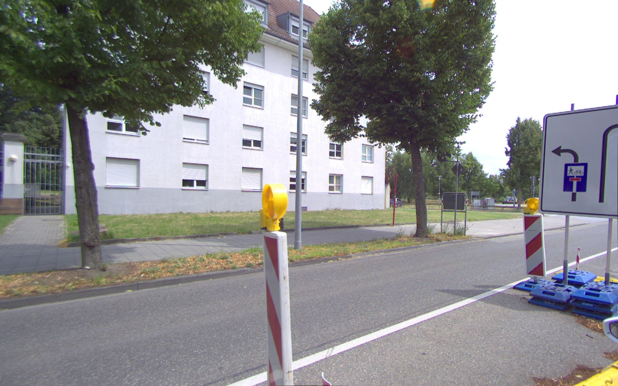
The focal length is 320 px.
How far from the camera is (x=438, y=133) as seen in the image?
10.6 m

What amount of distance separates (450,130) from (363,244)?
519 cm

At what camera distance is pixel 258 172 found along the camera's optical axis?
21633mm

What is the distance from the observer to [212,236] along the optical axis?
9.86 metres

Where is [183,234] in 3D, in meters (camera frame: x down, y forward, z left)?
(1.18, 9.82, 3.96)

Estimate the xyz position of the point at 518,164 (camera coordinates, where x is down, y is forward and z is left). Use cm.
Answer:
(-399, 4248, -2780)

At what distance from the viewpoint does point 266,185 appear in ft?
71.8

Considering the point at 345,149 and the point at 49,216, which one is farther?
the point at 345,149

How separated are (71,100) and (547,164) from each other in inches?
318

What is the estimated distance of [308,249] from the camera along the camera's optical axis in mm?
8396

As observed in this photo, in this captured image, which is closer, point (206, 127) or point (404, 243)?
point (404, 243)

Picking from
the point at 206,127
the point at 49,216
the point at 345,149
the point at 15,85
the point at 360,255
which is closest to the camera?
the point at 15,85

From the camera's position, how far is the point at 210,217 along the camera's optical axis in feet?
48.8

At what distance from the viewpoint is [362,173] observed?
92.3 feet

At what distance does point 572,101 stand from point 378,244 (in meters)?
5.79

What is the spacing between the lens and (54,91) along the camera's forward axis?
17.2 ft

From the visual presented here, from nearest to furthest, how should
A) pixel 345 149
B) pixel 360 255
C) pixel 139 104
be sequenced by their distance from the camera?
1. pixel 139 104
2. pixel 360 255
3. pixel 345 149

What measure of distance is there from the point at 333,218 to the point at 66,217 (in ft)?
38.1

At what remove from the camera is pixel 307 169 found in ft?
79.0

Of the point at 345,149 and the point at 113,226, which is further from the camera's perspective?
the point at 345,149

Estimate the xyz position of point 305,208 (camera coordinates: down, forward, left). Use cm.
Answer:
(91, 2317, 43)

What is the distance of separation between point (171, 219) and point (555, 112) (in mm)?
13733

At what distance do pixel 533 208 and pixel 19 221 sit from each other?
16217mm
